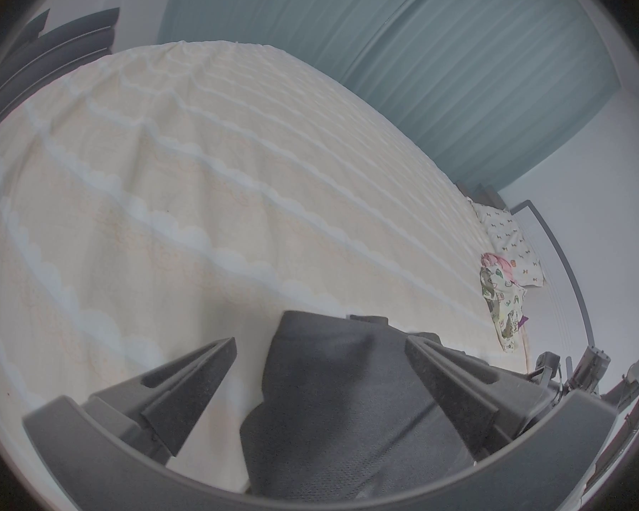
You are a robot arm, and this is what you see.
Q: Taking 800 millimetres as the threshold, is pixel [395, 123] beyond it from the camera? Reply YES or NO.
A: YES.
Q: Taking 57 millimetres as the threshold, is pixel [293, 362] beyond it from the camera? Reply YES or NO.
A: YES.
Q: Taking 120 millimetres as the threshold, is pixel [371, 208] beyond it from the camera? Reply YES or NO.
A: YES.
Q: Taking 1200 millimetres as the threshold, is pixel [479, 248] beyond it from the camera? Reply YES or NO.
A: NO.
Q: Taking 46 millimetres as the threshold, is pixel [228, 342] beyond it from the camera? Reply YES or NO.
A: YES.
